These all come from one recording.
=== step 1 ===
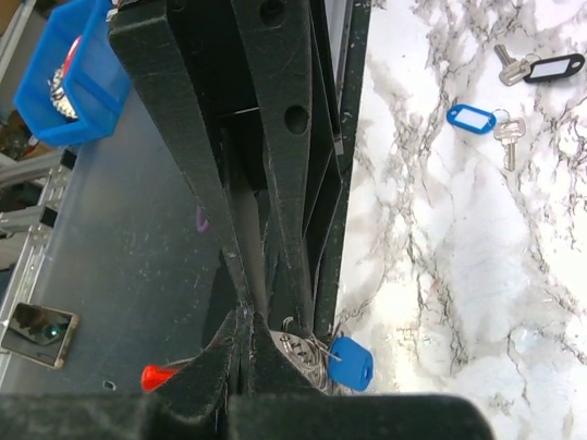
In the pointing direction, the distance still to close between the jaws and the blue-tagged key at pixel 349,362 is 96 millimetres.
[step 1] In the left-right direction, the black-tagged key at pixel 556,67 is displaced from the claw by 264 millimetres right.
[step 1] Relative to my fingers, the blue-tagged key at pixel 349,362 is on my right.
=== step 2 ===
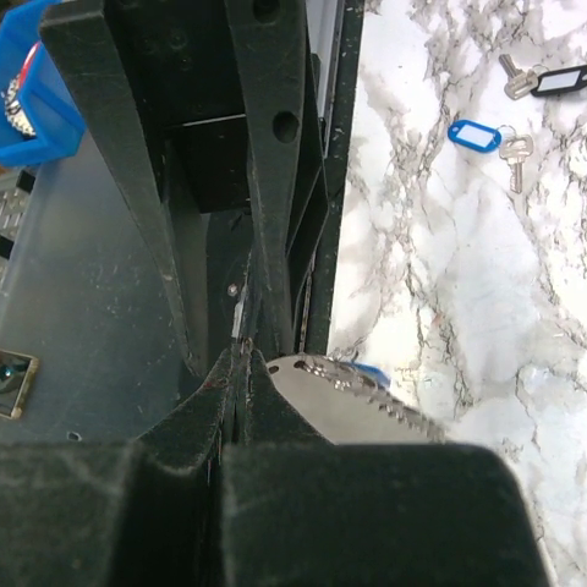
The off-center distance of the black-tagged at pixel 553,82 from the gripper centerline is 244 millimetres right.
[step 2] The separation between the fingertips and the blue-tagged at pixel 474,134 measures 359 millimetres.
